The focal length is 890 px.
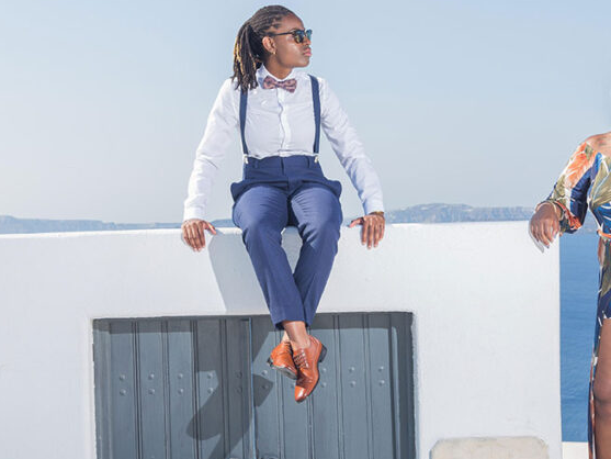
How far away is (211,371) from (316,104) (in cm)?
118

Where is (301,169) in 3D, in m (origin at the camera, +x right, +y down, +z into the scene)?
(-0.02, -0.24, 3.56)

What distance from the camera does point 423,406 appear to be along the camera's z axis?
3659 mm

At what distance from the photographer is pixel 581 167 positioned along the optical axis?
3.67 m

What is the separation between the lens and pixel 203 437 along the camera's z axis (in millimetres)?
3682

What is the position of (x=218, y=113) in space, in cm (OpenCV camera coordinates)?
(-35, -47, 357)

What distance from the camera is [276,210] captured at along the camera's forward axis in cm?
344

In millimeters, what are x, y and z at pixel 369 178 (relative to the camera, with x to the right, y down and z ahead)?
(258, -208, 3635)

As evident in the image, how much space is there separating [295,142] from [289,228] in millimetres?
348

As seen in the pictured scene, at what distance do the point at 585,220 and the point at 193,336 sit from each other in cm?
172

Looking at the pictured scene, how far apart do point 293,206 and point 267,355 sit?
659mm

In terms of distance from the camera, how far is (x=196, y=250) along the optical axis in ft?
11.9

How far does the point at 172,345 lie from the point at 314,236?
2.75 ft

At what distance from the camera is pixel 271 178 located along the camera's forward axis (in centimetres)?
356

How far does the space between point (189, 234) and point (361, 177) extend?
737mm

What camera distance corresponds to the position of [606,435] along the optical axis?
12.0 ft

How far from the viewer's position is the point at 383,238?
3661mm

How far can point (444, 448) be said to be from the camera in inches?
143
